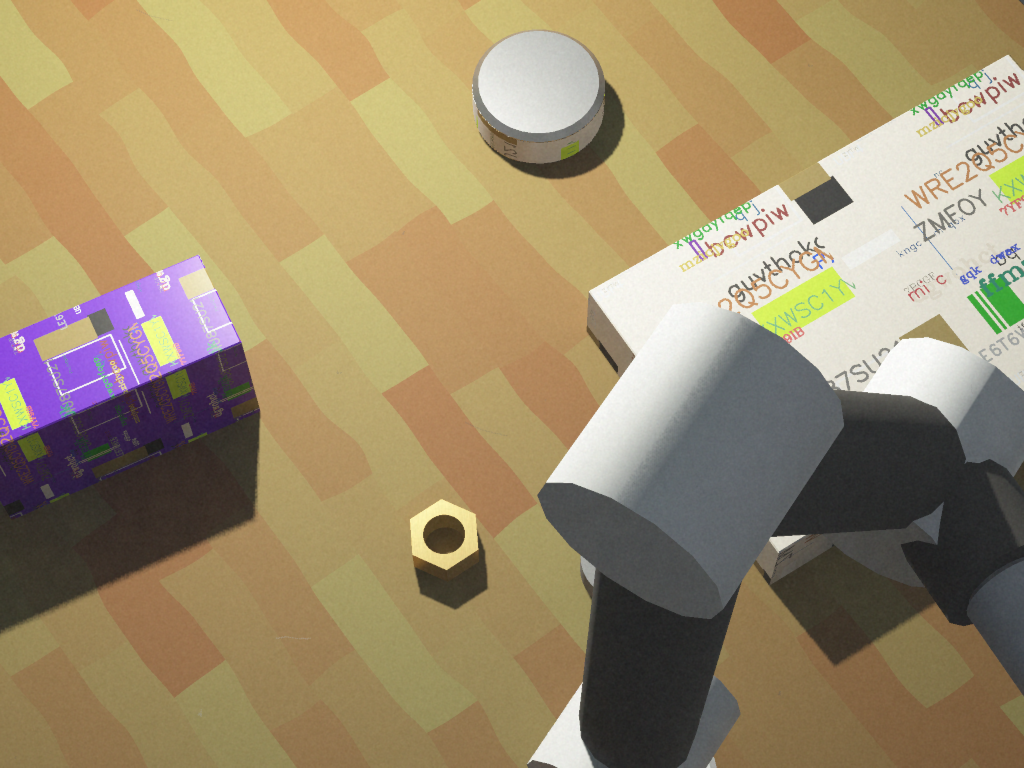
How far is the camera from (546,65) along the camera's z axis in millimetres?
1382

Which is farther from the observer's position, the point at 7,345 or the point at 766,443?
the point at 7,345

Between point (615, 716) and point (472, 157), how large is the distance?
512 mm

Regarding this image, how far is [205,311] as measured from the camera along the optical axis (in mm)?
1240

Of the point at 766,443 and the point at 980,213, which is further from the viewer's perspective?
the point at 980,213

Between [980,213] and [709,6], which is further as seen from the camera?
[709,6]

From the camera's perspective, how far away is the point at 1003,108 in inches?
52.84

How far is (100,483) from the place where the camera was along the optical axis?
1299 mm

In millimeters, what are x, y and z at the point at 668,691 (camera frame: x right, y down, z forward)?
(67, 132, 930)

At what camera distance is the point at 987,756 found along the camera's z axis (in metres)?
1.224

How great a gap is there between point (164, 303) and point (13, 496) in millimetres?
146

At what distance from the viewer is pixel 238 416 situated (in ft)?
4.297

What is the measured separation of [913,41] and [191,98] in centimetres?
47.7

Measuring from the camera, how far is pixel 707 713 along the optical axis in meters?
1.085

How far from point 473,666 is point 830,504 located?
18.42 inches

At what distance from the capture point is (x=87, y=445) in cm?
125.2

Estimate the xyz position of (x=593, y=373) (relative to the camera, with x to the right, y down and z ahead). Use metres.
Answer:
(0.050, -0.006, 1.328)
